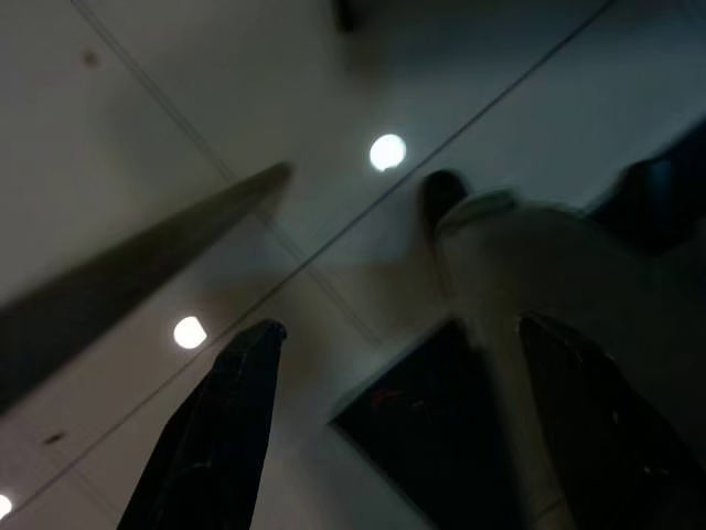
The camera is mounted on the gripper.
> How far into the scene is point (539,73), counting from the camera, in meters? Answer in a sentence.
Looking through the camera, point (539,73) is about 0.609 m away.
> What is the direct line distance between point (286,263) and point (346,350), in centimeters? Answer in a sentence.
The Euclidean distance from point (286,263) to point (346,350) measures 15.8 cm.
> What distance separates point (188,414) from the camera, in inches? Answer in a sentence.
Looking through the camera, point (188,414) is about 3.0 in away.
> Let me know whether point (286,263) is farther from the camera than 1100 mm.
no
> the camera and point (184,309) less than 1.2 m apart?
yes
